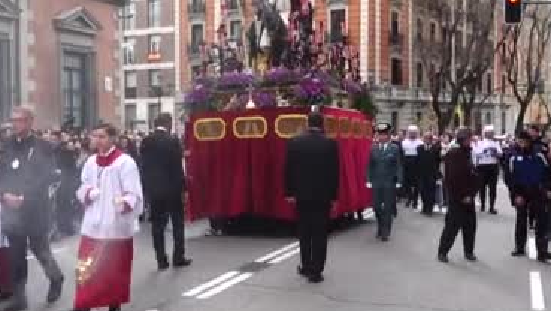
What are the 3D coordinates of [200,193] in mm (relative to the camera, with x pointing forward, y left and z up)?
(13956, 1209, -616)

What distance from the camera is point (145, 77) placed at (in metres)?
63.2

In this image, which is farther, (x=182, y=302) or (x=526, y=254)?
(x=526, y=254)

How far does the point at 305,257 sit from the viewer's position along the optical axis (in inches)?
389

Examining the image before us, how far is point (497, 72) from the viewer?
7191 centimetres

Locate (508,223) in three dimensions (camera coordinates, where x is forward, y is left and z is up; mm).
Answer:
(16009, -4279, -1249)

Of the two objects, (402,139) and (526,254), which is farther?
(402,139)

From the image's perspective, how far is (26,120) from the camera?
27.1 ft

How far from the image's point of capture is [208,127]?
13.9 meters

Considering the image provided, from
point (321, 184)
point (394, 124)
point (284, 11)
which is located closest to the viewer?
point (321, 184)

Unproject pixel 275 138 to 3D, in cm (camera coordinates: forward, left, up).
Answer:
(1332, 0, 26)

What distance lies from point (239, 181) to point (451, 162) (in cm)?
361

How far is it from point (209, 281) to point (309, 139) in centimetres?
195

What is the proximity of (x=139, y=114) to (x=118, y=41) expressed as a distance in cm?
3607

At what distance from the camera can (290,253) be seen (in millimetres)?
11695

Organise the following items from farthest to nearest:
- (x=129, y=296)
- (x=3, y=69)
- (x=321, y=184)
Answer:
(x=3, y=69)
(x=321, y=184)
(x=129, y=296)

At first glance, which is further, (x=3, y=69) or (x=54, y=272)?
(x=3, y=69)

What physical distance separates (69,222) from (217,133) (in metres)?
2.95

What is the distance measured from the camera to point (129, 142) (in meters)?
16.4

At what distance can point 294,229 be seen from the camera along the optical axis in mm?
14113

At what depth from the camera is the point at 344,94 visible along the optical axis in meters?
15.3

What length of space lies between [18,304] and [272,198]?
581 centimetres

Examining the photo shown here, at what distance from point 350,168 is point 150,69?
49.8 m
